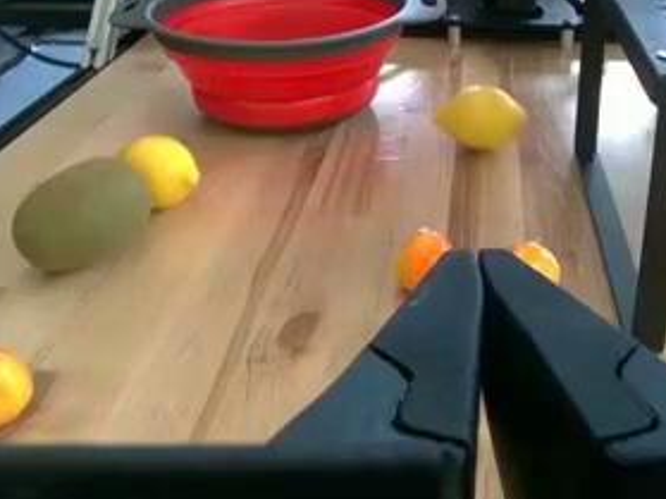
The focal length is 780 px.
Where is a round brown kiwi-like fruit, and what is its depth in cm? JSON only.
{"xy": [82, 213], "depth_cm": 39.6}
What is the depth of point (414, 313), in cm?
8.3
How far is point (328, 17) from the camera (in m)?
0.657
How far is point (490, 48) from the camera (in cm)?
72.5
